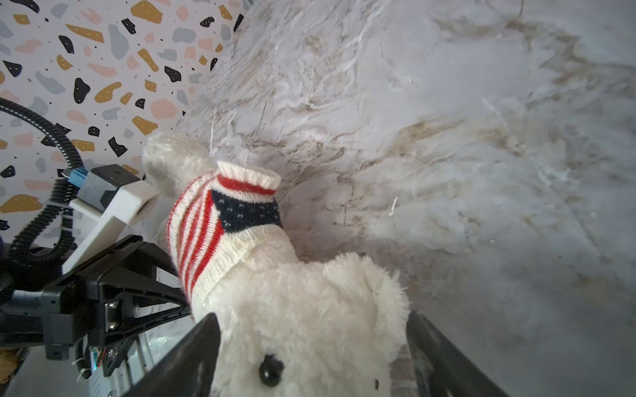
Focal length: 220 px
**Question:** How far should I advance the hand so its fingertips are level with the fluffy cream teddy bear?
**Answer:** 10 mm

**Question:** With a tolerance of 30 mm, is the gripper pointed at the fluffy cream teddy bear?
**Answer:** yes

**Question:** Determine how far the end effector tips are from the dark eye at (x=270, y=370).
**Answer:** 30 mm

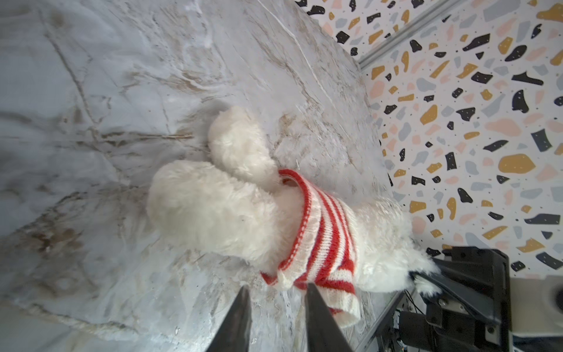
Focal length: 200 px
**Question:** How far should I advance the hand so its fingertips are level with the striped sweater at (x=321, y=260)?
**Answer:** 54 mm

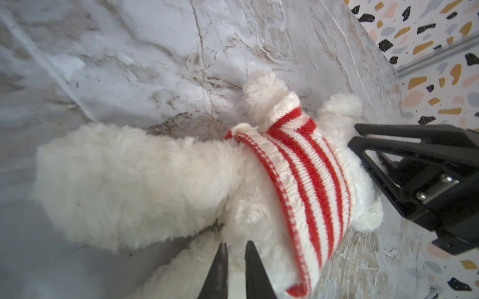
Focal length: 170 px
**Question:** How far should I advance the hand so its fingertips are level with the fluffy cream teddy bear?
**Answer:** 16 mm

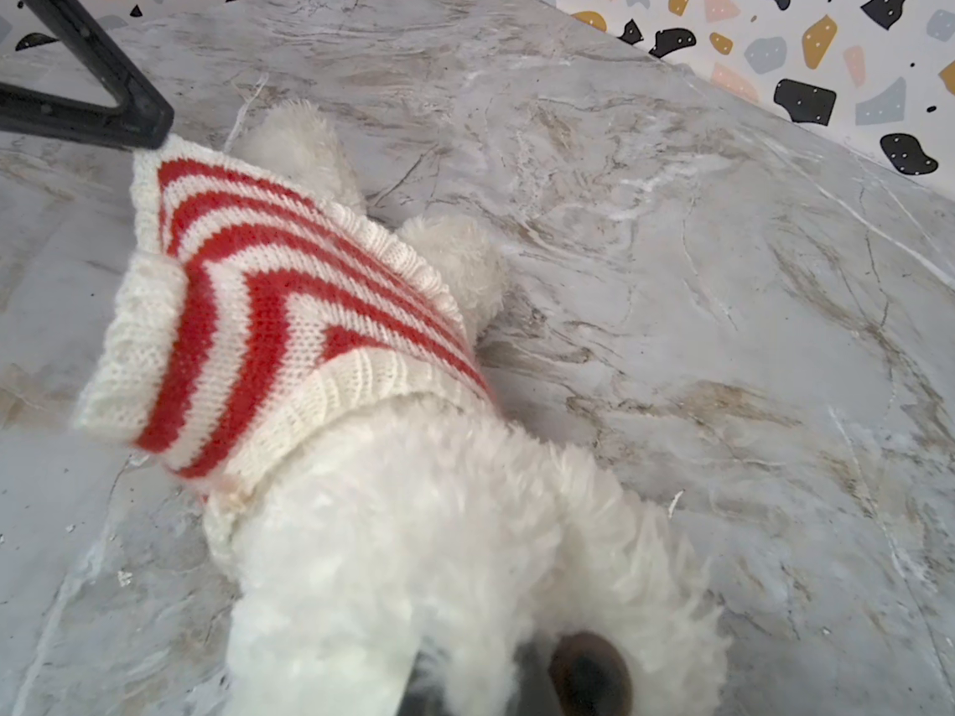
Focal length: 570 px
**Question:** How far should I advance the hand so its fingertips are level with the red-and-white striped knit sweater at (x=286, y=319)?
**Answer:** 73 mm

